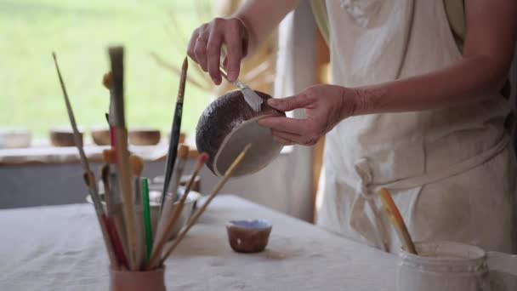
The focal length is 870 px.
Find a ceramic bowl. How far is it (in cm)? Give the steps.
Position in the image: (156, 208)
Opposite edges: (86, 200), (192, 211)
Size in the image = sqrt((192 - 86)**2 + (211 - 200)**2) = 107 px
Real size ~ 15.8 cm
Distance = focal length * real size / size in the image = 870 * 15.8 / 107 = 128.5 cm
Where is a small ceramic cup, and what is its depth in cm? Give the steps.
Position in the image: (248, 235)
Opposite edges: (228, 236), (270, 231)
Size in the image = sqrt((270 - 228)**2 + (236 - 231)**2) = 42 px
Real size ~ 5.9 cm
Distance = focal length * real size / size in the image = 870 * 5.9 / 42 = 122.2 cm
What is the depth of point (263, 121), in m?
1.00
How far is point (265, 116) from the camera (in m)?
1.01
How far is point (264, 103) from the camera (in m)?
1.02
